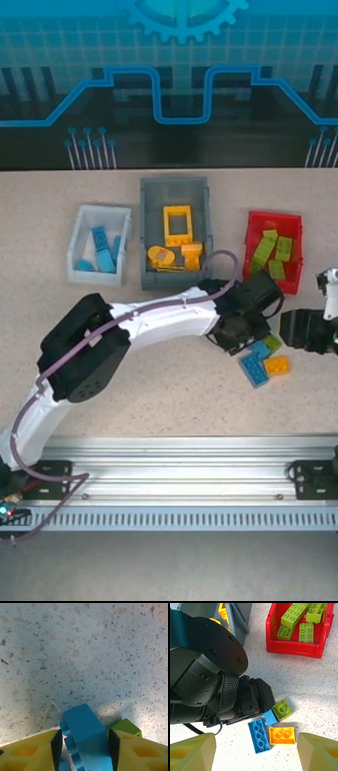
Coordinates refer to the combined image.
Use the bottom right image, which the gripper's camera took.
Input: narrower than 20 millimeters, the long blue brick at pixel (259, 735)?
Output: nope
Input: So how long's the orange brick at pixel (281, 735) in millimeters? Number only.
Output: 48
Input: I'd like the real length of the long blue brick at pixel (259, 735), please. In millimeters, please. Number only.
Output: 64
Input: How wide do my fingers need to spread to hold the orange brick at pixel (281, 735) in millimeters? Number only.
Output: 31
